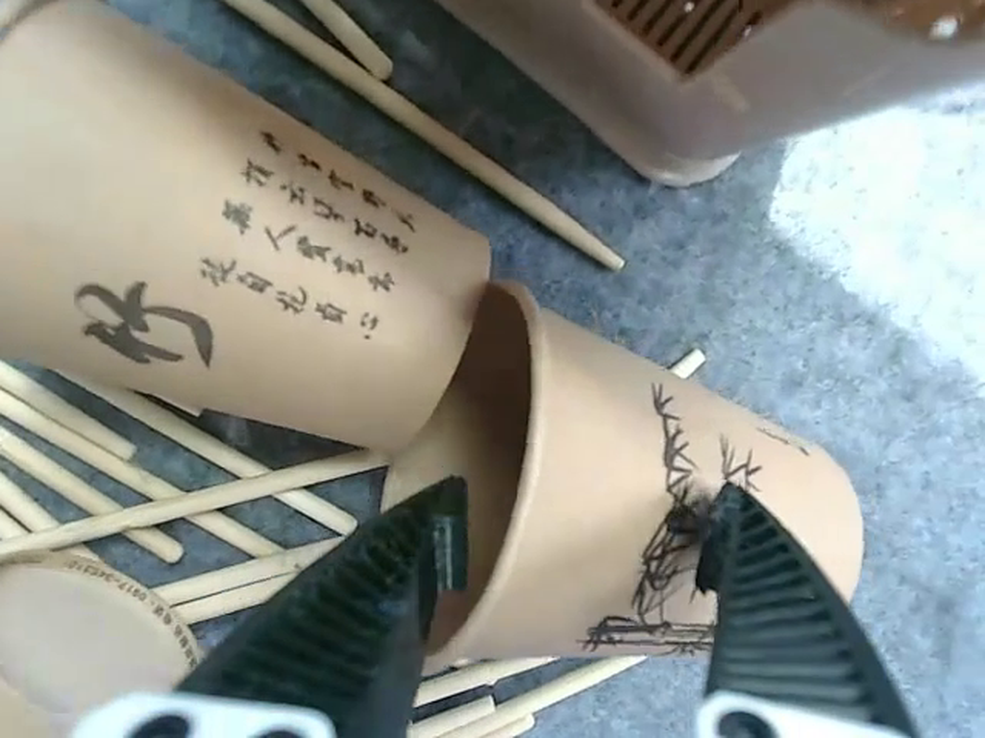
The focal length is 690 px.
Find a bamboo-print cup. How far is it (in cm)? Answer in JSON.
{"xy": [200, 252], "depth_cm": 11.3}
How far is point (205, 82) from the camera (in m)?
0.121
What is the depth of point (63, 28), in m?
0.107
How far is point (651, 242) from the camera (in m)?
0.183
